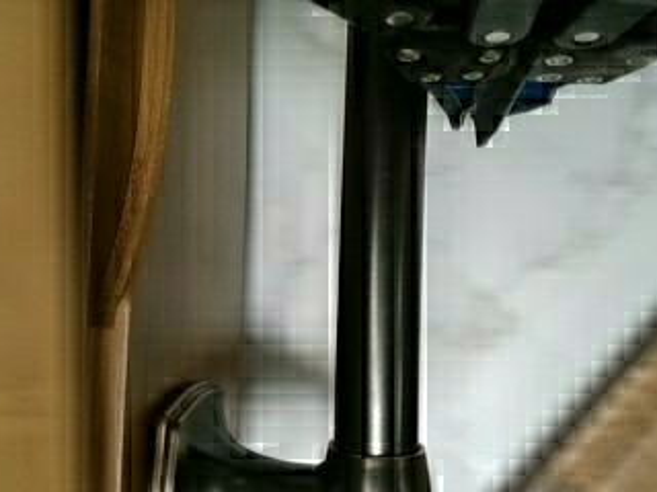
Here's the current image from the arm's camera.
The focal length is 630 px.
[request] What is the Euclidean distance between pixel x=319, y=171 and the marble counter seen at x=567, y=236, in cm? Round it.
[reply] 9 centimeters
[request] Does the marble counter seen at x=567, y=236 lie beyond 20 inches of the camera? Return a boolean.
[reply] false
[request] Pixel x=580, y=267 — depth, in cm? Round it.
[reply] 22 centimeters
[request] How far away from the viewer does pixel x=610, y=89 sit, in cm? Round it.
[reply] 22 centimeters
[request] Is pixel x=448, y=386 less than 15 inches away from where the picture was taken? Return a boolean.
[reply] true
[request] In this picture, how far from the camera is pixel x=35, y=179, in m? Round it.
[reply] 0.12 meters
